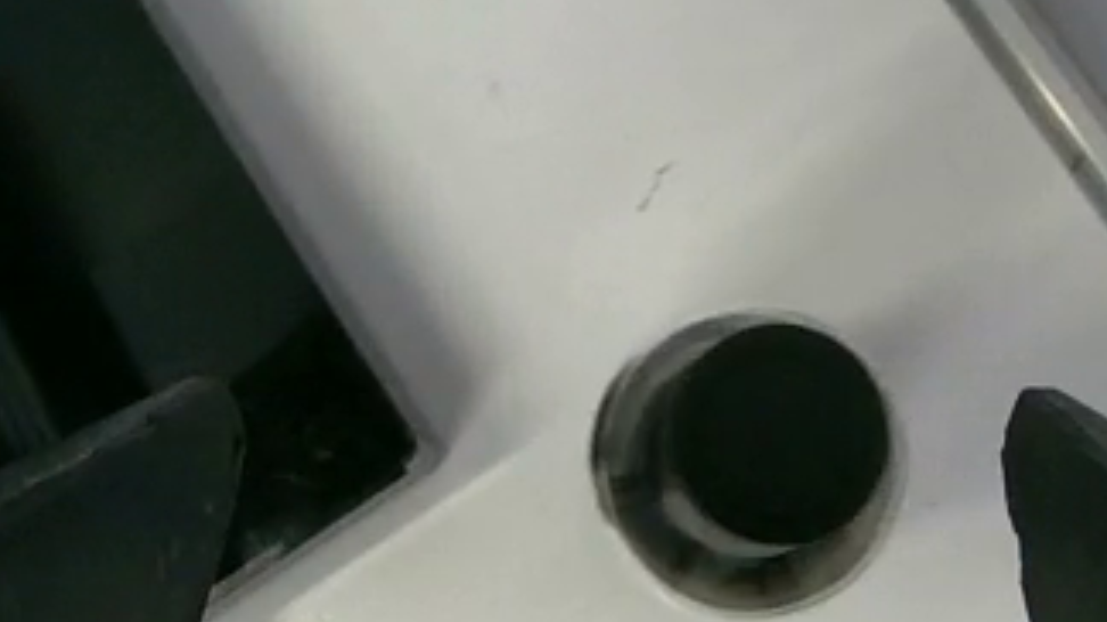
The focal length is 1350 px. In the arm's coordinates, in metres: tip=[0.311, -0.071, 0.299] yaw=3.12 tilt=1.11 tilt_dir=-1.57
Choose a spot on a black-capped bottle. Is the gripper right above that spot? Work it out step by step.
Black-capped bottle: at (743, 463)
Where the gripper would land: (638, 447)
Offset right in the picture ≈ 0.015 m
Offset up in the picture ≈ -0.003 m
Picture right, in the arm's axes = (cos(yaw), sin(yaw)) = (cos(3.12), sin(3.12)) = (-1.000, 0.022)
Picture up, in the arm's axes = (-sin(yaw), cos(yaw)) = (-0.022, -1.000)
Move = offset right · picture right + offset up · picture up = 0.015 · (-1.000, 0.022) + (-0.003) · (-0.022, -1.000) = (-0.015, 0.003) m
New position = tip + move = (0.311, -0.071) + (-0.015, 0.003) = (0.296, -0.068) m
Length of the move = √((-0.015)² + 0.003²) = 0.015 m
Lined up (within 0.02 m)? 0.015 < 0.02, so yes
